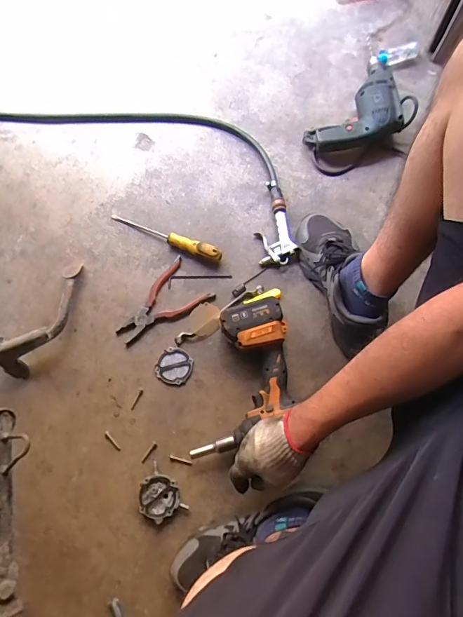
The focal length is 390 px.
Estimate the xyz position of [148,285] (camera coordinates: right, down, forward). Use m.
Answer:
(-0.168, -0.046, 0.795)

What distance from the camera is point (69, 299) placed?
0.742 m

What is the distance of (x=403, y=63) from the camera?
99.6cm

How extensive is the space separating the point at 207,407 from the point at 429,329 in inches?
16.81

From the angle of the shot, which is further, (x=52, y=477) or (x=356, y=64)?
(x=356, y=64)

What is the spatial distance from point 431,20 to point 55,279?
1146 mm

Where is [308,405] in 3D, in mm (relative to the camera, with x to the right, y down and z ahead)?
(97, 123, 498)

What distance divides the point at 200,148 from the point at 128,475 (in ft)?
2.279

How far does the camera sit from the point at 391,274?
577 mm

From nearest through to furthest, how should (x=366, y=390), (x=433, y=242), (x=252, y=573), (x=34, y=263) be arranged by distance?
(x=252, y=573), (x=366, y=390), (x=433, y=242), (x=34, y=263)

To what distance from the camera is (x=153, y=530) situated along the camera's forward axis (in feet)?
2.135

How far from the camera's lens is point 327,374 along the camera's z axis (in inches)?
28.66

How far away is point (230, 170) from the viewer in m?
0.879

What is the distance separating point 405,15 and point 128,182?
0.902 metres

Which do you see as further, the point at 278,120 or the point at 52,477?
the point at 278,120

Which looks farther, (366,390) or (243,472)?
(243,472)

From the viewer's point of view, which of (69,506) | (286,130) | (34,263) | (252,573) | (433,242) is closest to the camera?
(252,573)

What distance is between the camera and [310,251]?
74.9cm

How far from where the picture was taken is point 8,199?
864 mm

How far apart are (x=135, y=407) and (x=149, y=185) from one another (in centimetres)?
47.4

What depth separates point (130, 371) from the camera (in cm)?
73.1

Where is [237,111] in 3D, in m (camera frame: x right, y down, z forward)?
(0.014, -0.473, 0.948)

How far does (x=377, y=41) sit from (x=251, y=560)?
1.211m
